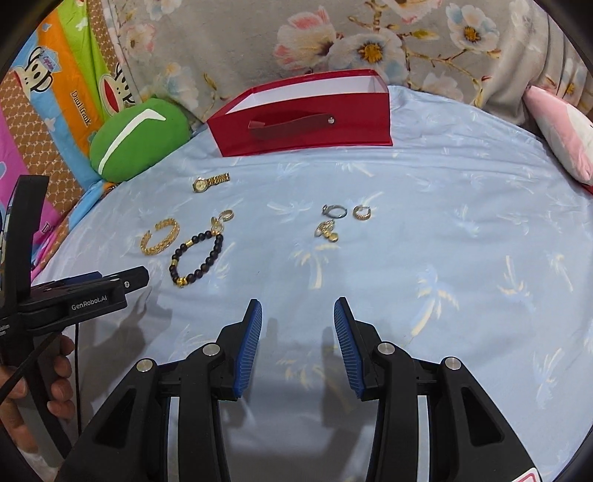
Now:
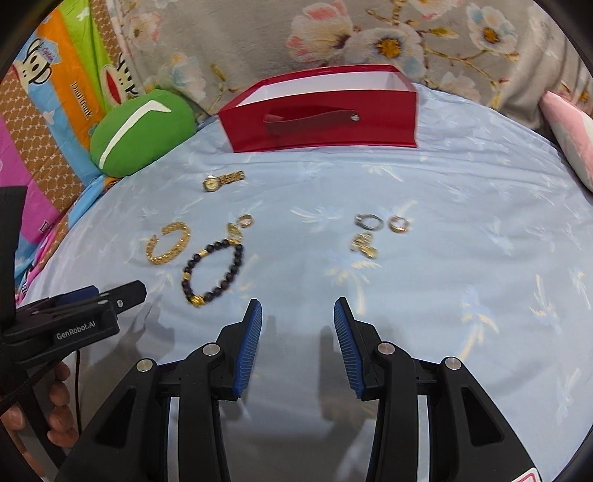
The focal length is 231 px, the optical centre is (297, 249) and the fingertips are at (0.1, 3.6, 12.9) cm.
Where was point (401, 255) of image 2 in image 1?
[362, 239]
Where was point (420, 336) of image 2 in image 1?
[376, 309]
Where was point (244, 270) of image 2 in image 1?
[222, 255]
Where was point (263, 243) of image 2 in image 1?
[240, 233]
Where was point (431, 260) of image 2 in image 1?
[391, 242]
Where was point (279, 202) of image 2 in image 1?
[258, 198]
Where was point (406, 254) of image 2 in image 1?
[367, 238]
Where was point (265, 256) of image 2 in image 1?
[242, 243]
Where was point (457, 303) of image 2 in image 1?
[415, 280]
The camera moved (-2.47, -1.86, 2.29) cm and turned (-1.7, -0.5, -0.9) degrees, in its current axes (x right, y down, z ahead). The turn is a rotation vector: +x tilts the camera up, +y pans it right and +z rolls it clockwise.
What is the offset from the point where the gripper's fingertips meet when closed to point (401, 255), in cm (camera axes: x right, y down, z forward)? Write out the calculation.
Same point in image 1: (362, 239)
Lens distortion: too large to triangulate
Estimated depth ≈ 17.0 cm
Right of the camera ≈ 8.2 cm
Down from the camera ≈ 0.5 cm
Offset = (right, down, depth) - fingertips = (8.2, 0.5, 17.0) - (0.1, 3.6, 12.9) = (8.1, -3.1, 4.1) cm
If I closed now, would that point be between the fingertips? no
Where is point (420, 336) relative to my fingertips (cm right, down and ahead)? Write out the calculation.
Same point in image 1: (376, 309)
Lens distortion: too large to triangulate
Estimated depth ≈ 12.2 cm
Right of the camera ≈ 7.6 cm
Down from the camera ≈ 5.4 cm
Offset = (right, down, depth) - fingertips = (7.6, 5.4, 12.2) - (0.1, 3.6, 12.9) = (7.5, 1.8, -0.7) cm
If I closed now, would that point be between the fingertips? no
